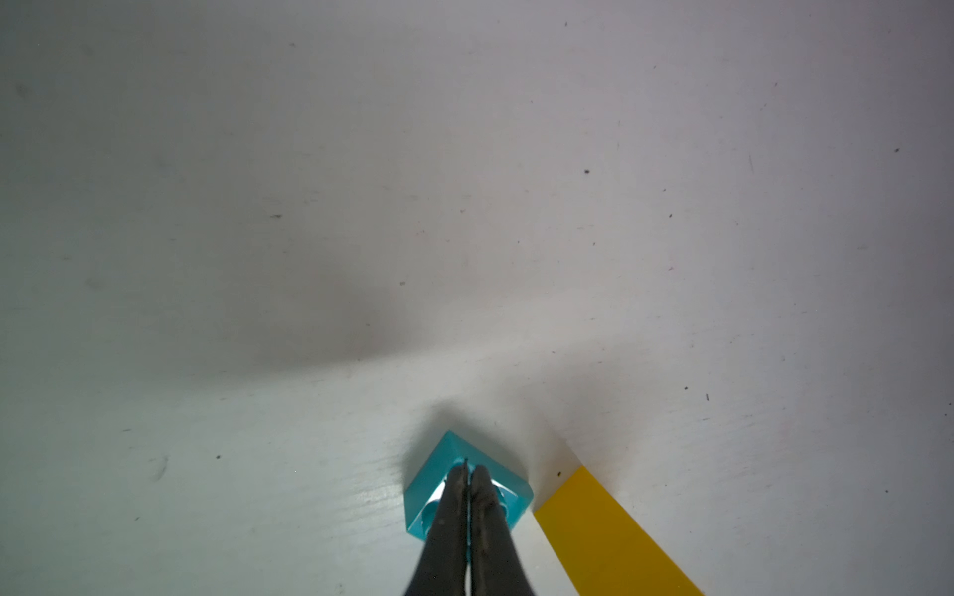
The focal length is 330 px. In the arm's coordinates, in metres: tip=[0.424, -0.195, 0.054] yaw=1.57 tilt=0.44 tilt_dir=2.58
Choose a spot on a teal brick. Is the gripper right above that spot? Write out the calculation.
Teal brick: pixel (428, 484)
Going straight down, the gripper lands at: (445, 411)
Error right in the image ≈ -0.009 m
Error up in the image ≈ -0.023 m
Image right, in the arm's axes = (cos(yaw), sin(yaw)) = (cos(1.57), sin(1.57)) = (0.001, 1.000)
Image up, in the arm's axes = (-sin(yaw), cos(yaw)) = (-1.000, 0.001)
Move = error right · image right + error up · image up = -0.009 · (0.001, 1.000) + (-0.023) · (-1.000, 0.001) = (0.023, -0.009) m
Target = tip + move = (0.424, -0.195) + (0.023, -0.009) = (0.447, -0.204) m
Distance to move = √(0.023² + (-0.009)²) = 0.025 m
Lined up (within 0.02 m)? 0.025 ≥ 0.02, so no
